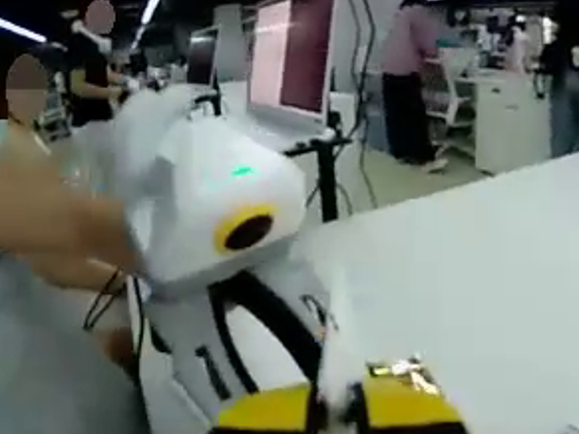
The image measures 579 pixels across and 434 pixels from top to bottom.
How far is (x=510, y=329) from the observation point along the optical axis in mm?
359

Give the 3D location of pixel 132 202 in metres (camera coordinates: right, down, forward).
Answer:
(-0.065, -0.006, 0.164)

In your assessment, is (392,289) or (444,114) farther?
(444,114)

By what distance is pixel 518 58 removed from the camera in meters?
3.62

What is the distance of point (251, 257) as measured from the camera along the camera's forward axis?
189 mm

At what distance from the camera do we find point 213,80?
1.44m

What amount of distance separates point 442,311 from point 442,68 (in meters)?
3.15

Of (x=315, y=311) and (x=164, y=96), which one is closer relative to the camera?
(x=164, y=96)

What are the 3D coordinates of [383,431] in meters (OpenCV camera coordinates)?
(0.020, 0.050, 0.087)

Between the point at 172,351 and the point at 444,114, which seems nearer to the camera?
the point at 172,351

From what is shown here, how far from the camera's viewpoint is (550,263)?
0.45 m

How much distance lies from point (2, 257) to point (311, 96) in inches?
19.87

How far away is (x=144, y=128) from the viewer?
156 millimetres

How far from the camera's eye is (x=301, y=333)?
0.665ft

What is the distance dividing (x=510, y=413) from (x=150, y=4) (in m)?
5.04

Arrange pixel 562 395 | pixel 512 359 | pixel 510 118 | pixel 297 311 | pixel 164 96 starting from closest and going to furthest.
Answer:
pixel 164 96 < pixel 297 311 < pixel 562 395 < pixel 512 359 < pixel 510 118

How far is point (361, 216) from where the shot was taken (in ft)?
2.18

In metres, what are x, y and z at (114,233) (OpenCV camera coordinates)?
(-0.099, 0.010, 0.222)

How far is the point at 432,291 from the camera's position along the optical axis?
1.449 ft

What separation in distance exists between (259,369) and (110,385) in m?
0.14

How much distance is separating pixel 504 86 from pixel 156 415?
2.94 metres

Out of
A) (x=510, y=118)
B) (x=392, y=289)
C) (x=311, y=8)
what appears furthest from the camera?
(x=510, y=118)

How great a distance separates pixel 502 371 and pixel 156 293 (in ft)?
0.96
